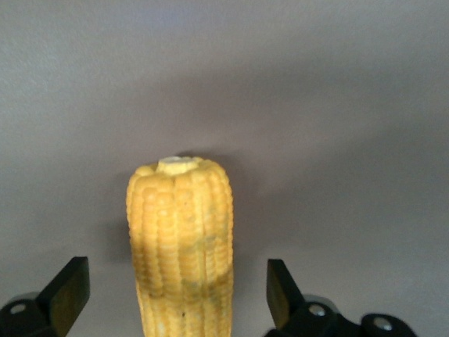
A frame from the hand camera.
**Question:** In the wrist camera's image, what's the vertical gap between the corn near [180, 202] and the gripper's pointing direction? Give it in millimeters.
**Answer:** 43 up

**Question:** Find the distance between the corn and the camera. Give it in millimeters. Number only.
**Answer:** 131

